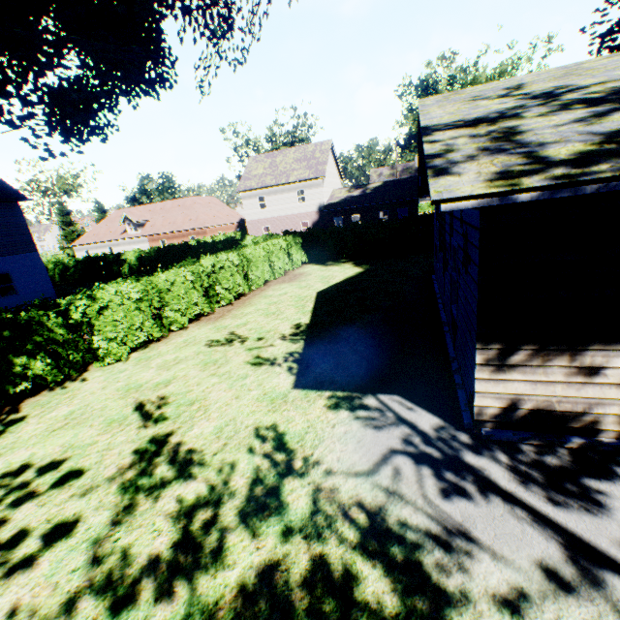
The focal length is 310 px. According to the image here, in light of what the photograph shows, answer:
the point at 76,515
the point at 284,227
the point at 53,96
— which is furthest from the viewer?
the point at 284,227

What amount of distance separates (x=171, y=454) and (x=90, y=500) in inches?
47.2

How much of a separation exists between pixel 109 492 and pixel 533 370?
6.40 metres

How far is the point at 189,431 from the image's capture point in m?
5.88

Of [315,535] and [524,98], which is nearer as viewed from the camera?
[315,535]

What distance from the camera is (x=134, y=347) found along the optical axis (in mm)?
10172

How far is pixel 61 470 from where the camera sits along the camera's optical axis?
5.34m

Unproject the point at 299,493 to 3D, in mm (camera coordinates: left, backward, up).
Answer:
(140, -4254, -2519)

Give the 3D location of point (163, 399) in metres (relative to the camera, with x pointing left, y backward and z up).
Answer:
(3.38, -7.13, -2.06)

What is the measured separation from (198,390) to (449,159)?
672 centimetres

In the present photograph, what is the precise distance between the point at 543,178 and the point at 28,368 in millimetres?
10776

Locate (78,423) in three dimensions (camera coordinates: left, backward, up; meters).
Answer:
(4.96, -6.65, -2.44)

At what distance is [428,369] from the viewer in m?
6.81

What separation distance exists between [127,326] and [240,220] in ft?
137

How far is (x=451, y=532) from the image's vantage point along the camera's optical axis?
11.5ft

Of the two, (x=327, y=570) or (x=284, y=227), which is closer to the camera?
(x=327, y=570)

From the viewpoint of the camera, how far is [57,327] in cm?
834

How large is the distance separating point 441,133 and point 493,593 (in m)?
5.52

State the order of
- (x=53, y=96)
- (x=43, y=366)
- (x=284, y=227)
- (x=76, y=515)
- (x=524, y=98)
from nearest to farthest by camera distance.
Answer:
(x=76, y=515) → (x=524, y=98) → (x=43, y=366) → (x=53, y=96) → (x=284, y=227)

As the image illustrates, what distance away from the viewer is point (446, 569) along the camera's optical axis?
317 centimetres

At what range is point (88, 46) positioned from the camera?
9.06 meters

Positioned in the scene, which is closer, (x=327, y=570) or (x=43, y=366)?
(x=327, y=570)

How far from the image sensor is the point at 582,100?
165 inches
